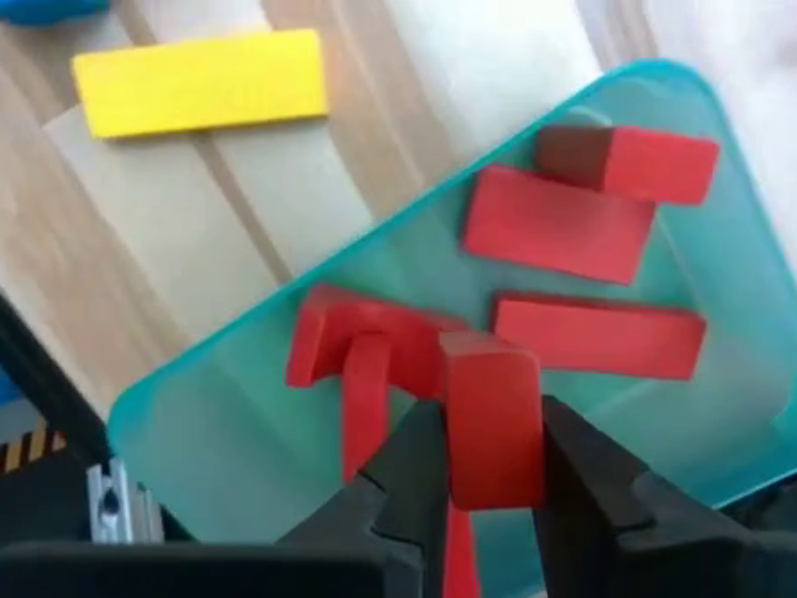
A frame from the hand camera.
To drag the yellow block at (245,79) away from the long red block at (593,334), should I pull it rightward in the picture?
(A) no
(B) yes
A
If the image is given a quarter turn clockwise, would the yellow block at (245,79) end up below or above the long red block at (593,334)?
(A) below
(B) above
B
With the camera held level facing south, which way from centre lies the teal plastic tray at (225,439), east or west?
(A) east
(B) west
A
Moving your eyes upward from the bottom of the picture, which do you hit first: the long red block at (593,334) or the yellow block at (245,79)?
(A) the yellow block
(B) the long red block
B
